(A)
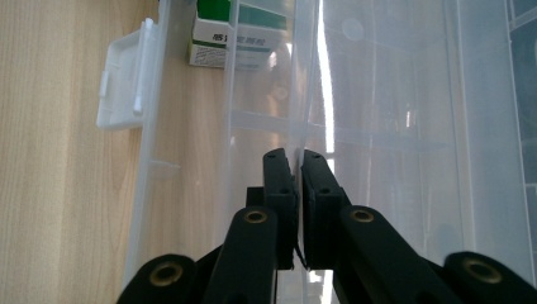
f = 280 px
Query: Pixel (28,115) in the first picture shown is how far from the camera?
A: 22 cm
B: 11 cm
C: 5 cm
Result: A
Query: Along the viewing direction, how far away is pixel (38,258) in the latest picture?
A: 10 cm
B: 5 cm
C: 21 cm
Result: C
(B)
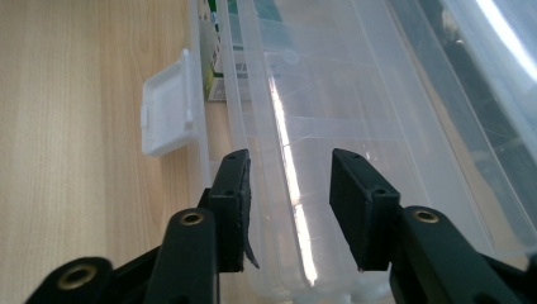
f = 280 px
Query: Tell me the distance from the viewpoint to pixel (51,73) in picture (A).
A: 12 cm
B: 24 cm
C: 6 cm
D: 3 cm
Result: B
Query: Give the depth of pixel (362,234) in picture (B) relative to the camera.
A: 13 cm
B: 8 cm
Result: B
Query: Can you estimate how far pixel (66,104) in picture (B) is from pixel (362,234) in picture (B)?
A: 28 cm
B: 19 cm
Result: A
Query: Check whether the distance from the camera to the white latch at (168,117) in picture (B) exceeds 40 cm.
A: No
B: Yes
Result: A
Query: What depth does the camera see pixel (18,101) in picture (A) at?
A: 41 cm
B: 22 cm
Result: B
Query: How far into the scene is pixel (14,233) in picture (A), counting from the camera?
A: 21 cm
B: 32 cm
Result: A
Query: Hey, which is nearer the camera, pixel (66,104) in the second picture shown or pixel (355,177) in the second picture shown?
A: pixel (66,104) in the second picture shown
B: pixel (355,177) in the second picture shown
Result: B
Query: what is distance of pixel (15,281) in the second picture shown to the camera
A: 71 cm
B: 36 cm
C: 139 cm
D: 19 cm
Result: D
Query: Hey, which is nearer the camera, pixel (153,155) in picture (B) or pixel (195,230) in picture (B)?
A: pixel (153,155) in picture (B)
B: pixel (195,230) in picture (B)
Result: B
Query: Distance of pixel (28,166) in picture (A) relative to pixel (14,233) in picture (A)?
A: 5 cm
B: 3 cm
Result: A
